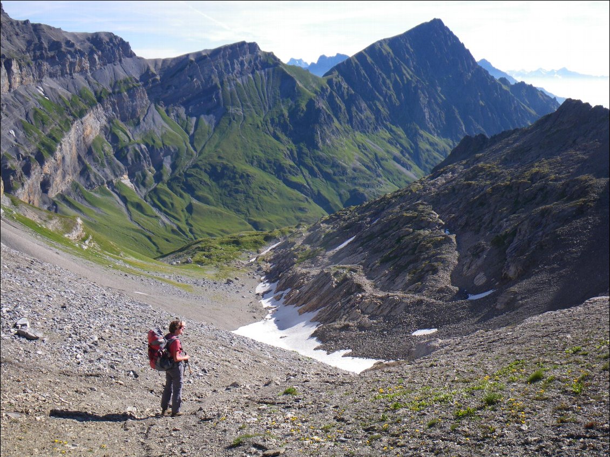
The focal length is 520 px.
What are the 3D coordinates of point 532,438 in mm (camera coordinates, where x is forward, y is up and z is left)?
(15680, -6360, -6874)

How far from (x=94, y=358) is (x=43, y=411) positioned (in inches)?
298

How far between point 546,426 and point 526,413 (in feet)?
4.47

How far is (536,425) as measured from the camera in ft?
54.7

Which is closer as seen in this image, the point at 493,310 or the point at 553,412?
the point at 553,412

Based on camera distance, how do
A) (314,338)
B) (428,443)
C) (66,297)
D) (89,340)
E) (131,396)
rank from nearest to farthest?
1. (428,443)
2. (131,396)
3. (89,340)
4. (66,297)
5. (314,338)

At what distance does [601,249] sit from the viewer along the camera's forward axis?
54.3 metres

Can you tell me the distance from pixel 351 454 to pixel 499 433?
476cm

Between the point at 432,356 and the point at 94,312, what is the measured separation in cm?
2393

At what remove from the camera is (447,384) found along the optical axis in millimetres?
24391

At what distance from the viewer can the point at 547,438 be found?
51.3 ft

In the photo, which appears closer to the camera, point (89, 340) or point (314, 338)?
point (89, 340)

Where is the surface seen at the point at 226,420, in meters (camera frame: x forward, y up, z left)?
(19.53, -7.21, 2.96)

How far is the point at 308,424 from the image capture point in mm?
19266

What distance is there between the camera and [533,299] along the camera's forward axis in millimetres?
52594

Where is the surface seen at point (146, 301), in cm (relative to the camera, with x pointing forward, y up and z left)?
(6694, -940, 2043)

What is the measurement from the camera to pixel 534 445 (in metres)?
15.3

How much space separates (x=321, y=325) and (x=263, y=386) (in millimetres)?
45876

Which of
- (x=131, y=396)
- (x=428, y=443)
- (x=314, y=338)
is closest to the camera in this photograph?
(x=428, y=443)

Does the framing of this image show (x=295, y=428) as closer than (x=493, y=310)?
Yes

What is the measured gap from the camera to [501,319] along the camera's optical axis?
51844 millimetres

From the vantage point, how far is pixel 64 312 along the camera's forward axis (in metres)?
32.2

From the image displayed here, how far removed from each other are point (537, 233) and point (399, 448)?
5767 cm
